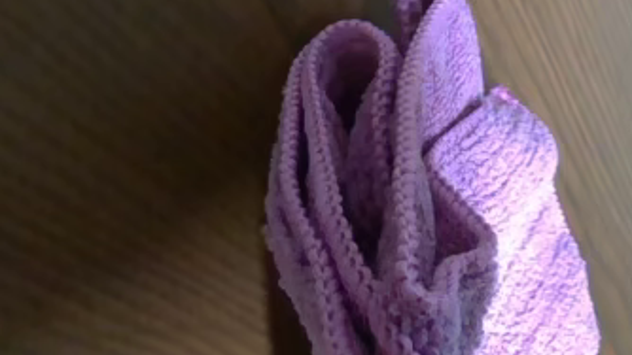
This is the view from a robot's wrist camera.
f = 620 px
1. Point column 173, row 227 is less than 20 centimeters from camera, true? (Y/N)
Y
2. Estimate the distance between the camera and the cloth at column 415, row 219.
About 10.1 centimeters
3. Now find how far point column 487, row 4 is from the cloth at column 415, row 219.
About 13.2 centimeters
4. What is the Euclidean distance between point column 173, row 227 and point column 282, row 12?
About 5.7 centimeters
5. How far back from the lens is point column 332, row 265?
About 10.1 centimeters
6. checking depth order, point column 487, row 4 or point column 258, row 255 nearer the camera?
Point column 258, row 255
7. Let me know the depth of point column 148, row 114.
About 13.1 centimeters
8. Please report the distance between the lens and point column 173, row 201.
About 13.7 centimeters
